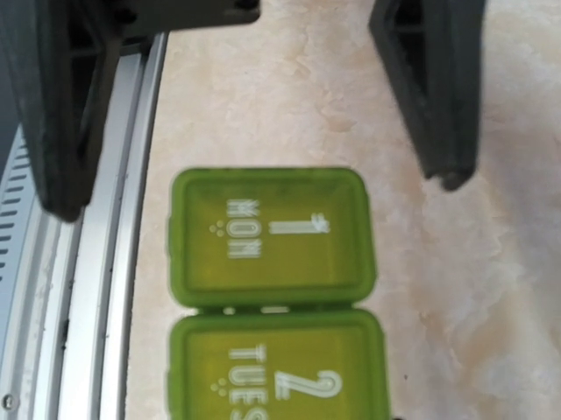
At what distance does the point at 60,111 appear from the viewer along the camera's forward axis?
0.086m

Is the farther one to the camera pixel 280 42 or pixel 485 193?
pixel 280 42

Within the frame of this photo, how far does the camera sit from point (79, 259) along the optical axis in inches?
11.41

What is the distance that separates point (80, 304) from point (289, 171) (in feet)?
0.769

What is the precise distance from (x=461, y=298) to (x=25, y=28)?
24.5 cm

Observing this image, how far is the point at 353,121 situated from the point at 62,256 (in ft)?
0.744

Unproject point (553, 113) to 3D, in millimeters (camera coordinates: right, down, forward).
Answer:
(206, -72, 297)

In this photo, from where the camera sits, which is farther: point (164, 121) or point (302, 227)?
point (164, 121)

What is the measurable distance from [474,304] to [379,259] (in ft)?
0.203

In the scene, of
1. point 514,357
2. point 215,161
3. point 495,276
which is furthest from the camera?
point 215,161

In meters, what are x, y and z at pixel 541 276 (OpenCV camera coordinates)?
(0.159, 0.039, 0.243)

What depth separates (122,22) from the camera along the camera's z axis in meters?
0.130

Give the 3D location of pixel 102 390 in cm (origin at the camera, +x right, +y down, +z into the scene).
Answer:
(-10.3, 10.8, 24.6)

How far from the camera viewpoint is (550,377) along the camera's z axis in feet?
0.709

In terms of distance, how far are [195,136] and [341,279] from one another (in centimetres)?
26.4

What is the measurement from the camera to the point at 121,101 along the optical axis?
35.5 centimetres

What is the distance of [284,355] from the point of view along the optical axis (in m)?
0.077

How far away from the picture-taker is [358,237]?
0.286 ft

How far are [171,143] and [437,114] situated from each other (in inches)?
10.21

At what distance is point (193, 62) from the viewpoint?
14.51 inches

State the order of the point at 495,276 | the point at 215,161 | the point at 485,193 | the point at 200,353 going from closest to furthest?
1. the point at 200,353
2. the point at 495,276
3. the point at 485,193
4. the point at 215,161

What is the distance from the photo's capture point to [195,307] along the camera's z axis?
0.265 ft

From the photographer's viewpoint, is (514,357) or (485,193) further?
(485,193)
